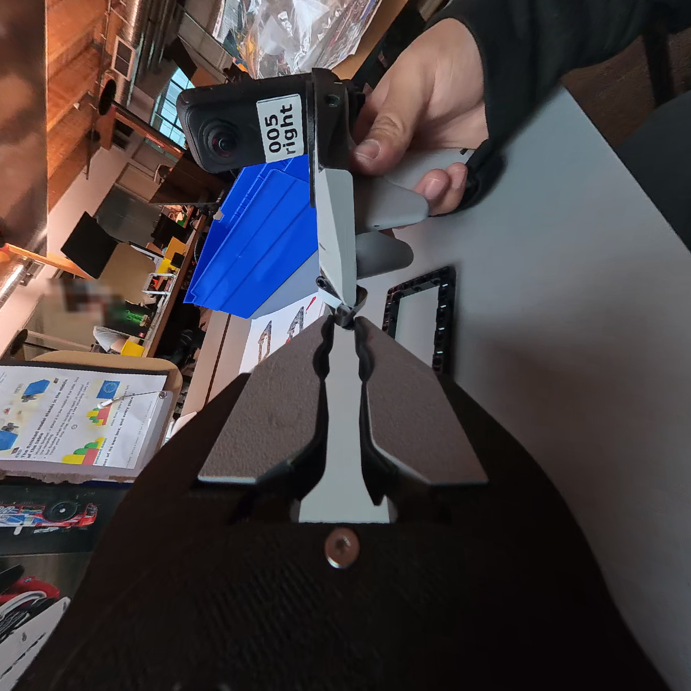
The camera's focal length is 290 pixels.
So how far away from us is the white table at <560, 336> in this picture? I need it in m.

0.137 meters

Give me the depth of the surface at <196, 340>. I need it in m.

2.172 meters

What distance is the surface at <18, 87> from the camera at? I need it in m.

3.224 meters

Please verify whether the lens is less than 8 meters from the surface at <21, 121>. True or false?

True

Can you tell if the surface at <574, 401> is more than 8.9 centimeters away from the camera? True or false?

True

